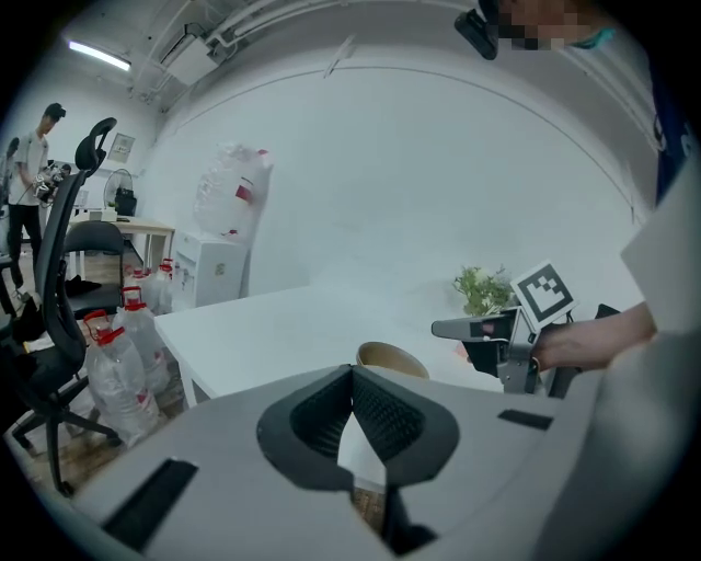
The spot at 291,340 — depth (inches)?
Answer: 12.4 inches.
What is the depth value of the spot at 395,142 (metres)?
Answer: 0.616 metres.
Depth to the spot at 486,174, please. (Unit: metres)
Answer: 0.525 metres.
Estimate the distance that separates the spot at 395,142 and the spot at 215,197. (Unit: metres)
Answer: 0.879 metres.
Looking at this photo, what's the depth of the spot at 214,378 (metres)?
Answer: 0.159 metres.
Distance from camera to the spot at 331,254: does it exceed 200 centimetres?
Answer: No.
